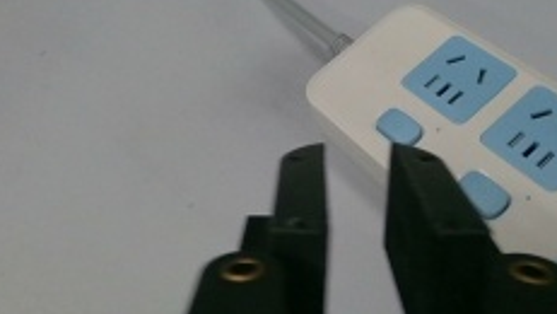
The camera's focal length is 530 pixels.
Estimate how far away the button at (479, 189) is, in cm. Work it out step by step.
Actual size ≈ 1.7 cm
Edges: (465, 175), (501, 211)
Size in pixels = sqrt((501 - 465)^2 + (211 - 175)^2) = 51 px
Distance = focal length * actual size / size in pixels = 530 * 1.7 / 51 = 17.7 cm
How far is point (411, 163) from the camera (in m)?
0.097
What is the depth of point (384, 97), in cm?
21.8
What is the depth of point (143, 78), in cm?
30.8
